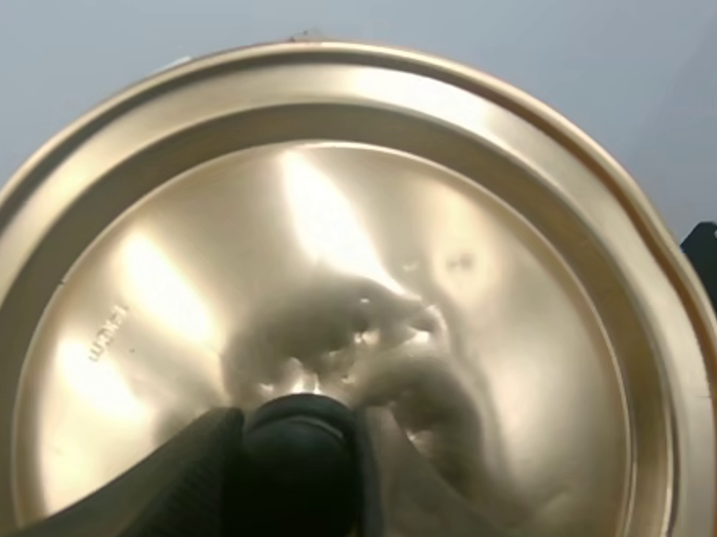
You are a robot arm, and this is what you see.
[request] Distance of the lid at (322, 262) from the lens? No need to be exact.
[reply] I'd say 14 cm.
[request] How far would I have to move to get from the point at (67, 70) to the lid at (322, 262) in a straight line? No need to be exact.
[reply] Straight line: 28 cm.
[request] Estimate how far from the lens the point at (67, 70) is. No need to be exact.
[reply] Maybe 35 cm.
[request] Need depth of the point at (683, 54) from the camera. No need to be exact.
[reply] It's 48 cm away.
[request] is the point at (623, 396) further away than 30 cm from cam
Yes or no?
[reply] no
